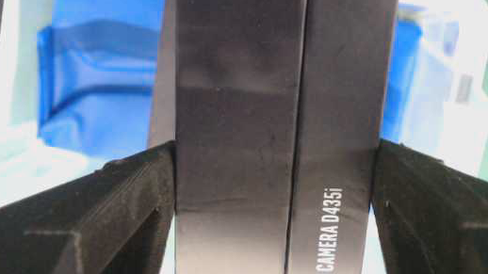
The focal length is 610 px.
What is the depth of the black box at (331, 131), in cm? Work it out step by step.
True span ≈ 1.8 cm
Edges: (297, 129), (377, 134)
Span in the image = √((377 − 297)² + (134 − 129)²) = 80 px
Distance from the camera = focal length × true span ÷ span in the image = 610 × 1.8 ÷ 80 = 13.7 cm
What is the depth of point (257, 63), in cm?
13.2
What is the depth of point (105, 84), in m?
0.495
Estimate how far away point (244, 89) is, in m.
0.134
